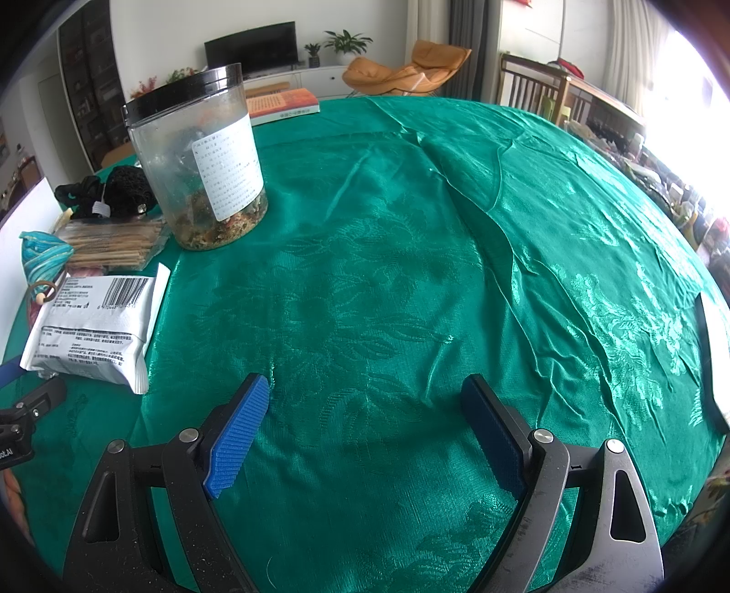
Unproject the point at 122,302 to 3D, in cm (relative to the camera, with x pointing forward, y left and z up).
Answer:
(12.6, 14.6, 0.0)

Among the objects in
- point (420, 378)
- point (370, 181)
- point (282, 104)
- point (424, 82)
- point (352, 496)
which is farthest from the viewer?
point (424, 82)

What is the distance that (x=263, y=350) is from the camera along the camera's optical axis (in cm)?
13.1

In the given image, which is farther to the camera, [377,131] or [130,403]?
[377,131]

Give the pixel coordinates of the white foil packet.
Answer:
[96, 324]

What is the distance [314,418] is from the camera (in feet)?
0.36

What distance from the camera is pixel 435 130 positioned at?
0.32 m

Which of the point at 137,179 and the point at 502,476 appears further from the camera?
the point at 137,179

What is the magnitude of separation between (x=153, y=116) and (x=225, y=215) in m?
0.09

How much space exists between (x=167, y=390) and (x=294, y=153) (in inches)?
10.21

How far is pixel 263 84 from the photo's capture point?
1.85 m

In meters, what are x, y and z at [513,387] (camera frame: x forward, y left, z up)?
(0.115, -0.071, -0.040)

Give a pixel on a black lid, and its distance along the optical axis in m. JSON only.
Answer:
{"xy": [185, 92], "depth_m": 0.097}

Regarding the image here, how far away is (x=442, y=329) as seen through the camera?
5.35 inches

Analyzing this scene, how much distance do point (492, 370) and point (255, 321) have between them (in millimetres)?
122

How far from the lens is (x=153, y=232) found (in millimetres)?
178

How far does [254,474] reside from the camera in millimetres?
95

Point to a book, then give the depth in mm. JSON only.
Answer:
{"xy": [280, 105], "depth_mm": 363}

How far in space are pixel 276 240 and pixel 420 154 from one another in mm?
181

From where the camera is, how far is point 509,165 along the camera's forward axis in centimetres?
25.8
